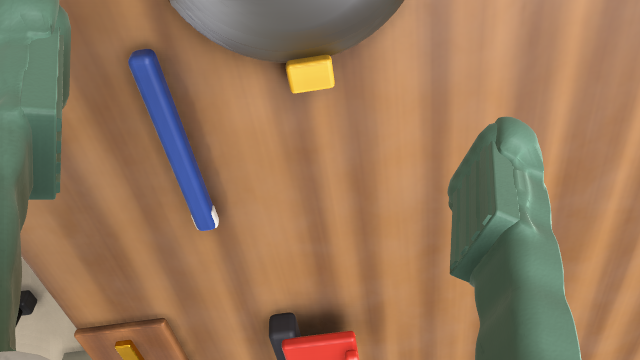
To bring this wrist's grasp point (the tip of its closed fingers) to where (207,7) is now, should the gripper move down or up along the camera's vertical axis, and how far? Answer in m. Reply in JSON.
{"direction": "up", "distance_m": 0.077}

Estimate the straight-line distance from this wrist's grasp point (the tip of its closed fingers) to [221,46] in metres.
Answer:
0.208

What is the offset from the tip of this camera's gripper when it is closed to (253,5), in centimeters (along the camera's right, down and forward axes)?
(-2.8, -7.7, 15.5)

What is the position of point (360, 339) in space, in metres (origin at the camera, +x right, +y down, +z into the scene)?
(0.042, 0.163, 0.537)

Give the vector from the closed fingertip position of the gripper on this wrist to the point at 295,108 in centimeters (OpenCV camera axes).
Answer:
(-0.8, -3.0, 22.2)

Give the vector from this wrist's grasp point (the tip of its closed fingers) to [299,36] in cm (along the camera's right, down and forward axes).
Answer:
(-0.3, -6.4, 17.0)

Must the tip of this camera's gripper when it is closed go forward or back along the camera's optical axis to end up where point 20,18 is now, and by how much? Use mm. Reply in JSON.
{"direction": "back", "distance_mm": 32}

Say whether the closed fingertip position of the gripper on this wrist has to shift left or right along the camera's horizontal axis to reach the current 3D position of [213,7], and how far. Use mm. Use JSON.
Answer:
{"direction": "left", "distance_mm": 50}

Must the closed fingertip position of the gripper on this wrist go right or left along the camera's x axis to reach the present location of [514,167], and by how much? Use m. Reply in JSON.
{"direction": "right", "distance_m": 0.056}

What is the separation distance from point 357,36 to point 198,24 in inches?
3.64

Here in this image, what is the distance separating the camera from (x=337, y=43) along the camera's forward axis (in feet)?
1.021

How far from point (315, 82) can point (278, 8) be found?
0.164 feet

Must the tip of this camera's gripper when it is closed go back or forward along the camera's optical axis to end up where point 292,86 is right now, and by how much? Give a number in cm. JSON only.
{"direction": "forward", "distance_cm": 18.7}

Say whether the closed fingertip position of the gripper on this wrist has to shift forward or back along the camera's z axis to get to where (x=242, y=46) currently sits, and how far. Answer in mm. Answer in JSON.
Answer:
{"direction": "forward", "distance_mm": 176}

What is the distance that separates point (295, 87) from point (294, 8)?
0.049 meters

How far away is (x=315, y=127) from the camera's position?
0.367 metres

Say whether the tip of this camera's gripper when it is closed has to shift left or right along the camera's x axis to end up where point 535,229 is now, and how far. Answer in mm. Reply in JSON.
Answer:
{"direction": "right", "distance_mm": 54}

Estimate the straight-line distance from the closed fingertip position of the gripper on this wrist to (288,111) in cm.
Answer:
22.6

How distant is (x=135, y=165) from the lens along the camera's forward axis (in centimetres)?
38.1

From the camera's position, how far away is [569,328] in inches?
3.57
